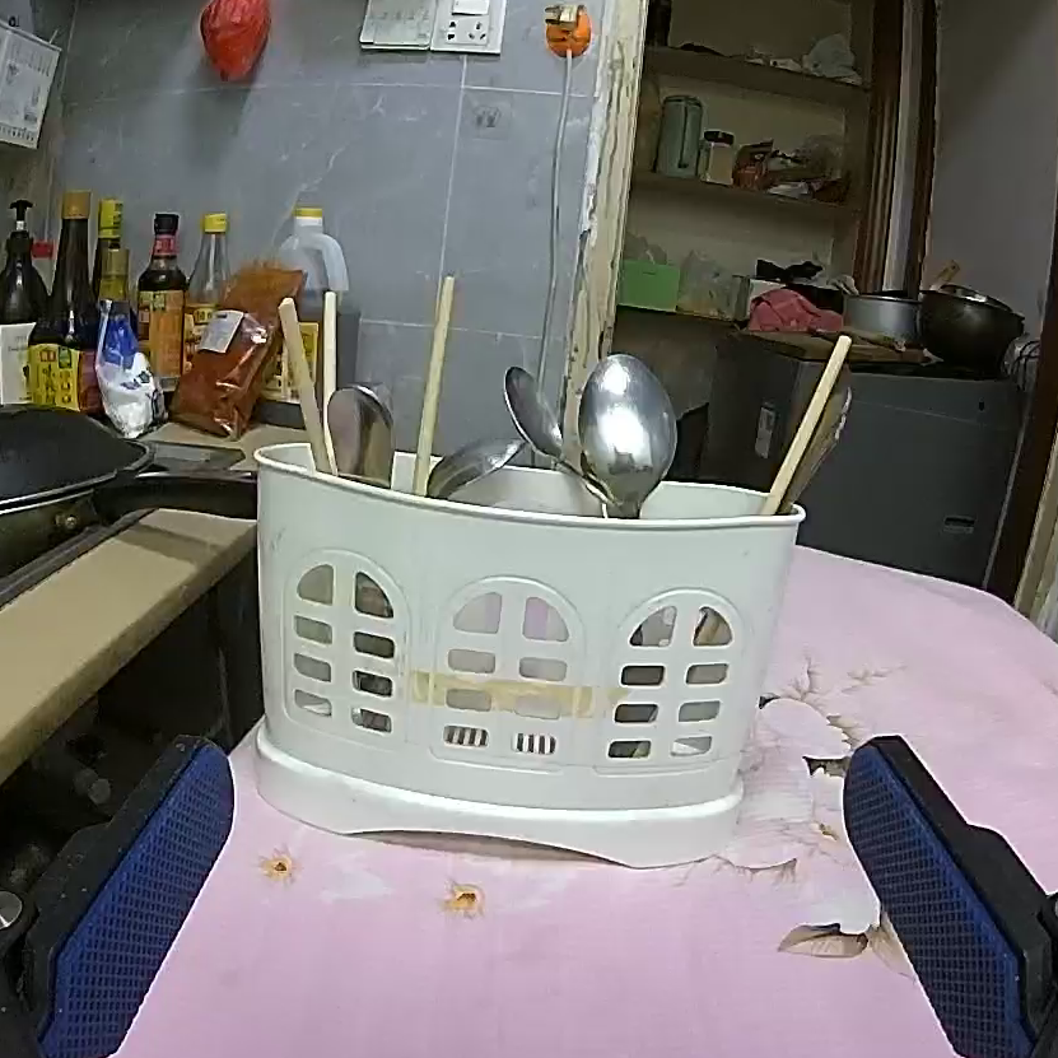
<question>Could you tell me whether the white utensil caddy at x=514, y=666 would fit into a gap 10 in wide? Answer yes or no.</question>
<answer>yes</answer>
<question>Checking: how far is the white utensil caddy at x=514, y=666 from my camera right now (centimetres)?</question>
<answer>24.1 cm</answer>
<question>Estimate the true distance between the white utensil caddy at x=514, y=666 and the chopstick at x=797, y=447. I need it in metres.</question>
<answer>0.126 m</answer>
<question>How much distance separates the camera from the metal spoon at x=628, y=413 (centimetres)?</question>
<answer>29.1 cm</answer>
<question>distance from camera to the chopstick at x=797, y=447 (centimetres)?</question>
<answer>26.6 cm</answer>
